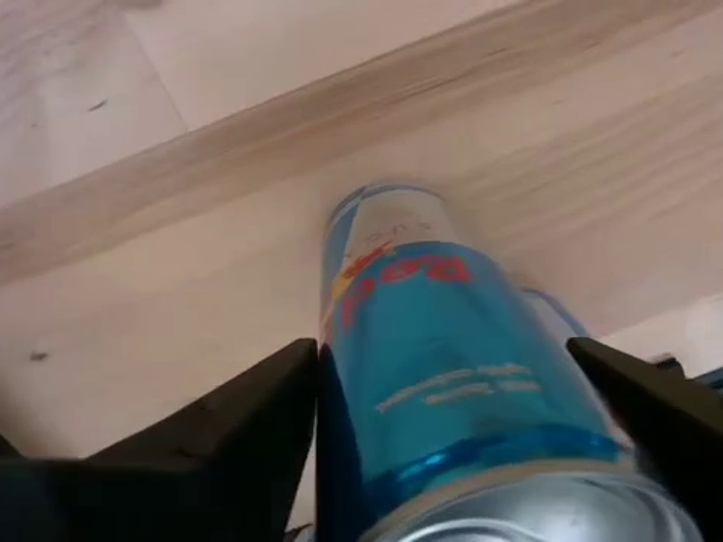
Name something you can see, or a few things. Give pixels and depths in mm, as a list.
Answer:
- blue soda can (437, 362): 75 mm

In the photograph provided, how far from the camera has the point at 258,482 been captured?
0.243ft

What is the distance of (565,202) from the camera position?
18.0 centimetres

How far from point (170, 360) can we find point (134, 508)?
162 millimetres

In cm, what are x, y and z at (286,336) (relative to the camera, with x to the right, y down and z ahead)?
(-2.9, 2.6, 19.7)

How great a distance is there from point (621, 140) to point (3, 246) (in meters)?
0.22

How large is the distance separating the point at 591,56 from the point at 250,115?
0.377 feet

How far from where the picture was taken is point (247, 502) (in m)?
0.07

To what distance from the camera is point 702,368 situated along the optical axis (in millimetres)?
219

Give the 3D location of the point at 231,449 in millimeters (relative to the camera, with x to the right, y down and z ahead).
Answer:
(-17, 23, 65)

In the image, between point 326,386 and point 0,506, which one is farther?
point 326,386

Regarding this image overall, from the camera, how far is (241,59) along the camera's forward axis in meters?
0.15

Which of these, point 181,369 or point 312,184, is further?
point 181,369

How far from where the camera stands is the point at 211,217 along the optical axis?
0.575 ft

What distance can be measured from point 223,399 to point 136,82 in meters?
0.12

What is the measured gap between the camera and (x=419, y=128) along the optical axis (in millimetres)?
166

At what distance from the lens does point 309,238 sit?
0.18 meters
